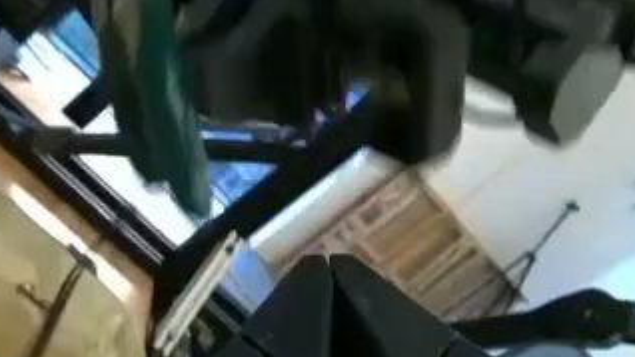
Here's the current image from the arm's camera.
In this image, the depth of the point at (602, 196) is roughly 3284 millimetres.
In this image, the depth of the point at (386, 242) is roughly 3557 millimetres.
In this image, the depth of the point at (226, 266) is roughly 722 millimetres.
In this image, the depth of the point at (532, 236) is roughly 3405 millimetres.
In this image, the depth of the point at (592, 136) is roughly 3237 millimetres.
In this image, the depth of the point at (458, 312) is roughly 3605 millimetres.
